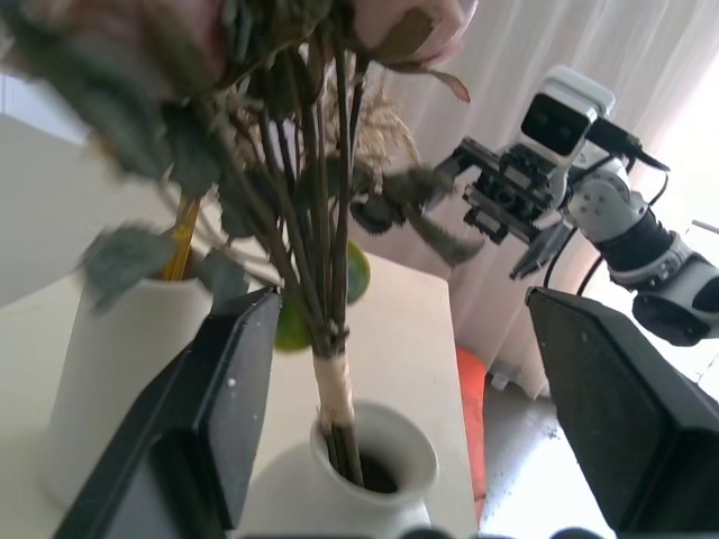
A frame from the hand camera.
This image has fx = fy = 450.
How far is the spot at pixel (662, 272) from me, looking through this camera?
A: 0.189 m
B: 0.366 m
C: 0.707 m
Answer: B
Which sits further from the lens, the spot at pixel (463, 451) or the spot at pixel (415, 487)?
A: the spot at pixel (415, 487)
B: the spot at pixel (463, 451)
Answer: B
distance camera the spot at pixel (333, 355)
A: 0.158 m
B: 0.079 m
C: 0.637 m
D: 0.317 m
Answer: A
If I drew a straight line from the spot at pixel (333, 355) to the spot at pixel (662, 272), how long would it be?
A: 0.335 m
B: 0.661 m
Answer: A
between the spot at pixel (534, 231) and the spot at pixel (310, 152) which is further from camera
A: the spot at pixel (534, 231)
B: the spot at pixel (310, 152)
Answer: A
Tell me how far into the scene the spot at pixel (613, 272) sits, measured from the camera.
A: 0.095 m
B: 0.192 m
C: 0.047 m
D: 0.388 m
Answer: D
